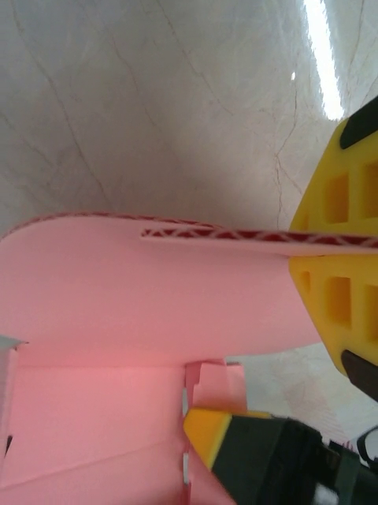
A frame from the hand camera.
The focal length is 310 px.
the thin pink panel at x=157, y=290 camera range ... 0.121 metres
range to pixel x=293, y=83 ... 0.124 metres
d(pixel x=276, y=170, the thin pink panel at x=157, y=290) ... 0.083 metres
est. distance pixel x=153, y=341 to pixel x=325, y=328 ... 0.119 metres
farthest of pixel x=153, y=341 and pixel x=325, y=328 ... pixel x=153, y=341
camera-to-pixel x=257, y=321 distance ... 0.167 metres
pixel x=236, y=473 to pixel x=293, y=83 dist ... 0.212 metres
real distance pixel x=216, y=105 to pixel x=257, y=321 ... 0.108 metres
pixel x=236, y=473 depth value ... 0.187 metres
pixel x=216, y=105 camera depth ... 0.122 metres
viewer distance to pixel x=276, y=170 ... 0.150 metres
